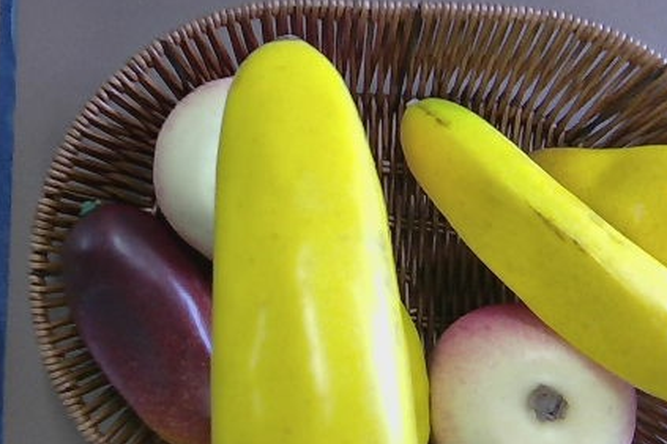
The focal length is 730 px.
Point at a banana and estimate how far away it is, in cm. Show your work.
Pixel: (611, 299)
Endpoints: (540, 317), (609, 227)
Apparent size = √((609 − 540)² + (317 − 227)²) = 113 px
Actual size ≈ 4.1 cm
Depth = focal length × actual size ÷ apparent size = 730 × 4.1 ÷ 113 = 26.5 cm
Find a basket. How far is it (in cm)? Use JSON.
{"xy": [552, 77], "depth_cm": 32.5}
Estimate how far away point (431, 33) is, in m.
0.31
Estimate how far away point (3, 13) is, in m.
0.35
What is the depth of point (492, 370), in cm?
27.7
